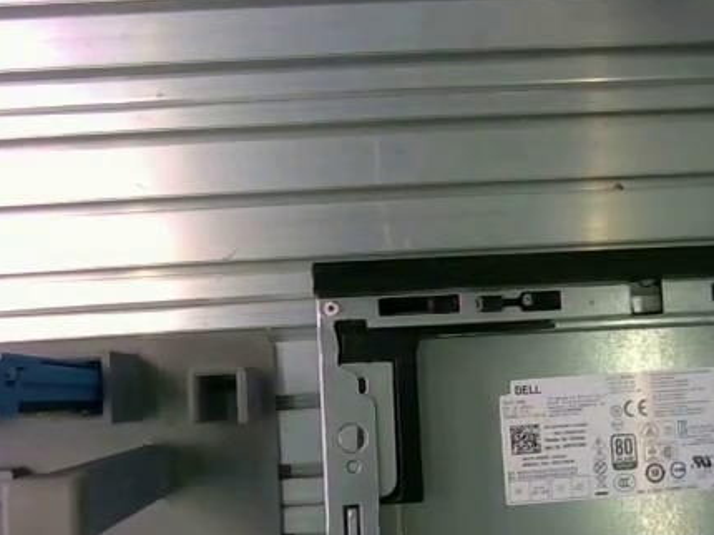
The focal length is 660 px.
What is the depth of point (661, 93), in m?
0.393
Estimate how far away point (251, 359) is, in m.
0.377
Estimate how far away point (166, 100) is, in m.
0.386
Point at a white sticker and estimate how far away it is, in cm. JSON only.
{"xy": [610, 436], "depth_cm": 22.5}
